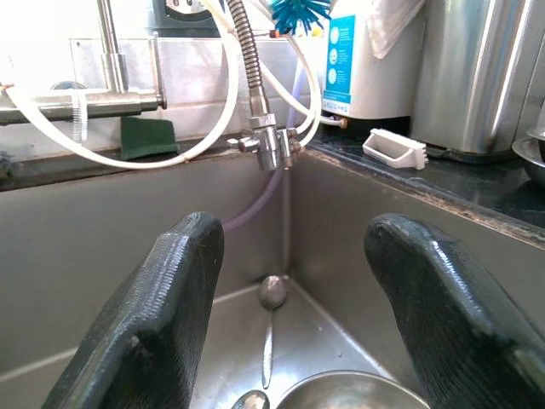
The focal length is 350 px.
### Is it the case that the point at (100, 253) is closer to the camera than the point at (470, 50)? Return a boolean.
false

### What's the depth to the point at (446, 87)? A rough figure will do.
0.36 metres

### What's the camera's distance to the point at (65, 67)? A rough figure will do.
0.37 metres

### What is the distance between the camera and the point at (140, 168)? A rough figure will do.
0.37 metres

